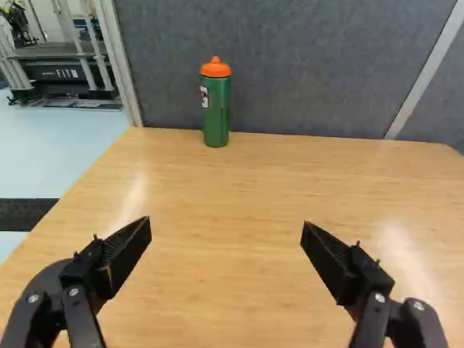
**Ignore everything else; how wide is the green bottle at <215, 112> in cm? Number only.**
6.5

**Report the depth value at the green bottle at <215, 112>. [cm] Number only.**
49.4

**Depth of the grey partition at <299, 59> from the viewer in cm? Number only.**
52.3

